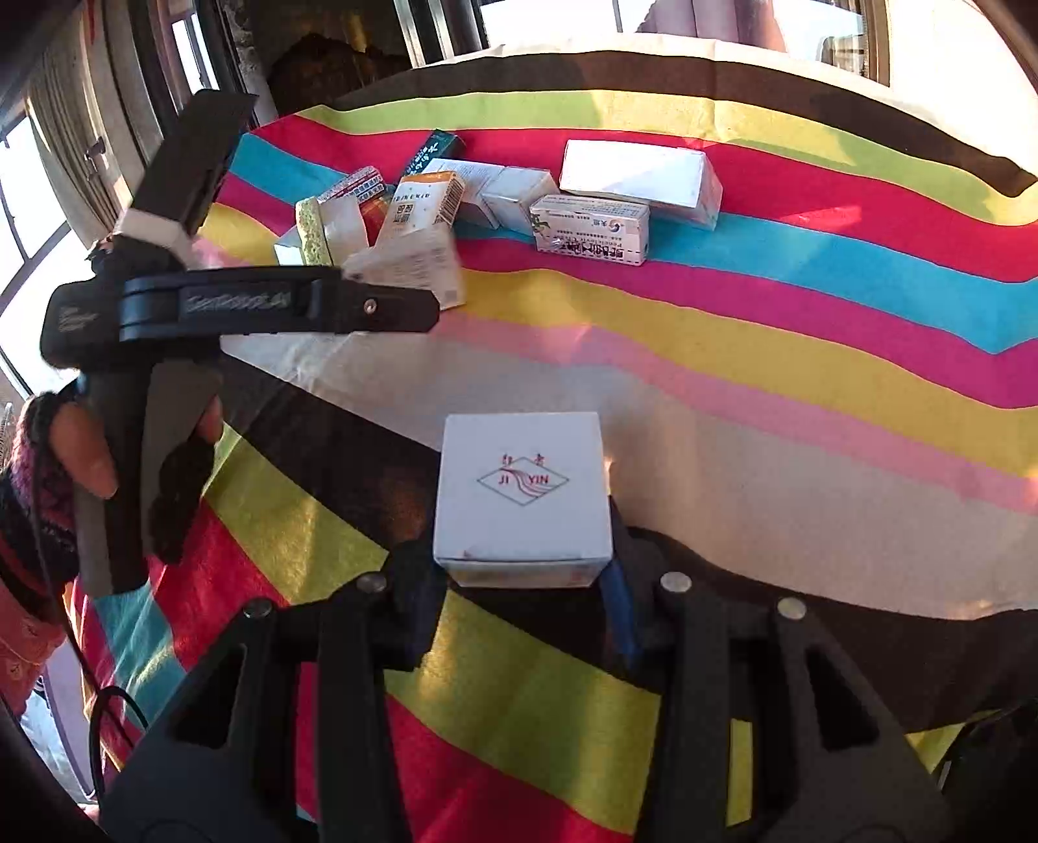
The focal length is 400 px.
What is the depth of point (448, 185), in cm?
25.8
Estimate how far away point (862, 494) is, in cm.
11.4
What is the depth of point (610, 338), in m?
0.191
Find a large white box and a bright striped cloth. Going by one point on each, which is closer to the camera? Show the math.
Large white box: pixel (520, 498), depth ≈ 9.4 cm
Bright striped cloth: pixel (812, 382), depth ≈ 15.1 cm
Depths: 9.4 < 15.1
Closer to the camera: large white box
